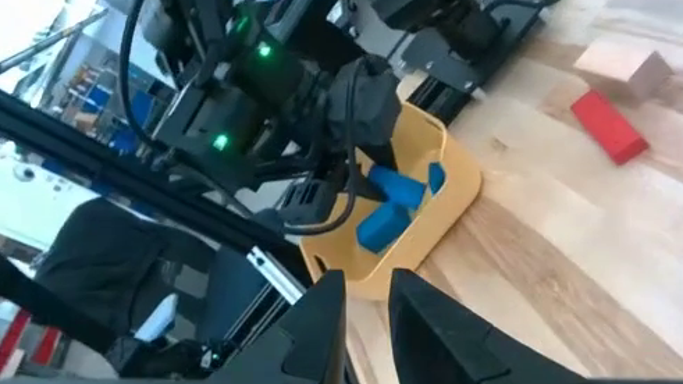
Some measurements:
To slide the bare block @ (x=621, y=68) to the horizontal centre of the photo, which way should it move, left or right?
left
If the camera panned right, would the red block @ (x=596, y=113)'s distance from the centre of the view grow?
no
